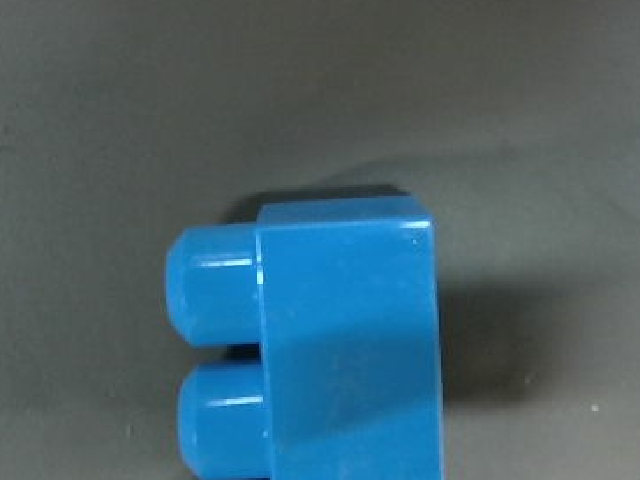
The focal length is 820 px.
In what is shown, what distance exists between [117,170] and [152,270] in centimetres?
2.6

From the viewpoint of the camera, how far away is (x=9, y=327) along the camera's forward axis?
199mm

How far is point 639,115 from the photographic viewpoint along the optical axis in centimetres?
19.1

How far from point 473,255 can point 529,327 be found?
0.02m

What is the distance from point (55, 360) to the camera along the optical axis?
201 mm

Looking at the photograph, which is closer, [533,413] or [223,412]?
[223,412]

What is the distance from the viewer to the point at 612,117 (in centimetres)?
19.1

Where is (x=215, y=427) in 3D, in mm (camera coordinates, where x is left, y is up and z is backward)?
(23, -42, -184)

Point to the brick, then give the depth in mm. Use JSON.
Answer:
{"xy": [327, 410], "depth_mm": 180}

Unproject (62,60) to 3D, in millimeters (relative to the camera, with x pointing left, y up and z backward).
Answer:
(59, 41, -186)

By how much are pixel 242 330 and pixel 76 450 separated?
60mm

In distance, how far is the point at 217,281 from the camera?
6.92 inches

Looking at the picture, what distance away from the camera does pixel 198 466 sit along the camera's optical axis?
7.35 inches

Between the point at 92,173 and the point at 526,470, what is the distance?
130 mm

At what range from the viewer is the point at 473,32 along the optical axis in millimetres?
186

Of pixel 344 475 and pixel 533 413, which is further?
pixel 533 413

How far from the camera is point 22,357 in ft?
0.66
